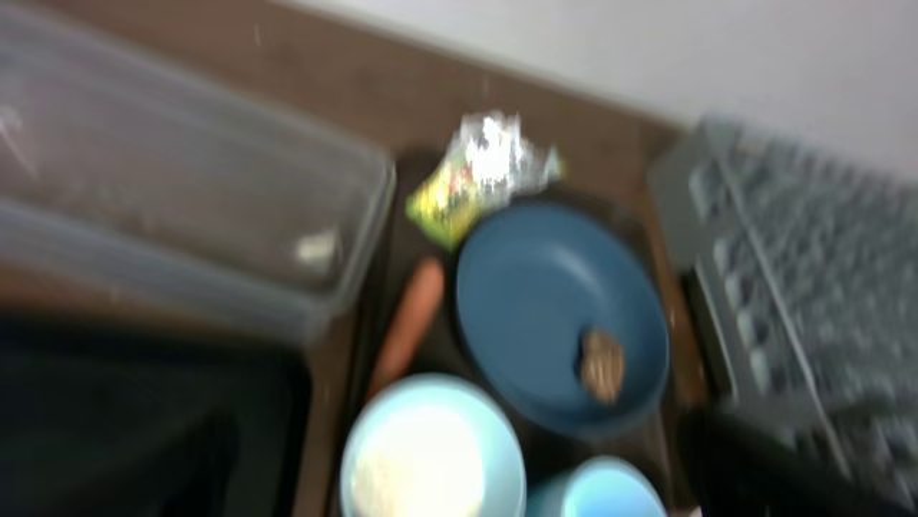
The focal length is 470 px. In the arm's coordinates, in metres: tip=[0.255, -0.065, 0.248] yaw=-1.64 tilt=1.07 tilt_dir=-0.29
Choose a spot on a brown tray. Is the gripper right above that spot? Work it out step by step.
Brown tray: pixel (555, 453)
Where the gripper would land: (312, 511)
Error right in the image ≈ 0.183 m
Error up in the image ≈ 0.049 m
Image right, in the arm's axes = (cos(yaw), sin(yaw)) = (cos(-1.64), sin(-1.64)) = (-0.069, -0.998)
Image up, in the arm's axes = (-sin(yaw), cos(yaw)) = (0.998, -0.069)
Move = error right · image right + error up · image up = 0.183 · (-0.069, -0.998) + 0.049 · (0.998, -0.069) = (0.036, -0.186) m
New position = tip + move = (0.255, -0.065) + (0.036, -0.186) = (0.291, -0.251) m
Length of the move = √(0.036² + (-0.186)²) = 0.189 m
Lined up (within 0.02 m)? 0.189 ≥ 0.02, so no
